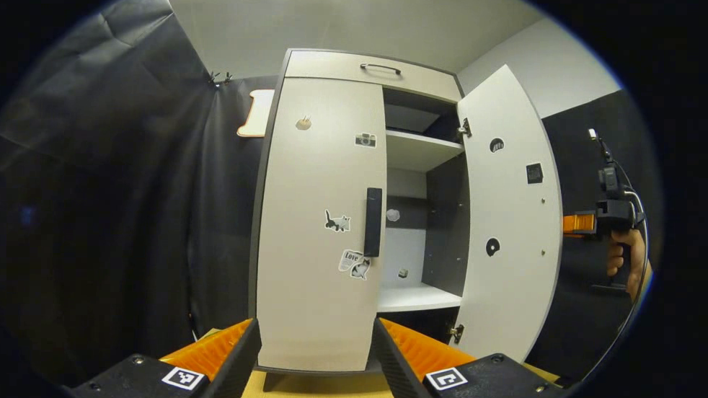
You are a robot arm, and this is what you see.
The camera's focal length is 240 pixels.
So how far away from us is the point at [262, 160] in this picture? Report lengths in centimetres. 43.5 cm
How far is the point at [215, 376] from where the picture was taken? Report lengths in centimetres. 5.5 cm
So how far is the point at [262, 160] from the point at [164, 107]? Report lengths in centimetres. 50.1 cm
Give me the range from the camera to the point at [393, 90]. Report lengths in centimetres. 55.0 cm
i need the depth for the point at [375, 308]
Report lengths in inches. 16.6 in
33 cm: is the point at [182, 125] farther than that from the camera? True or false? true
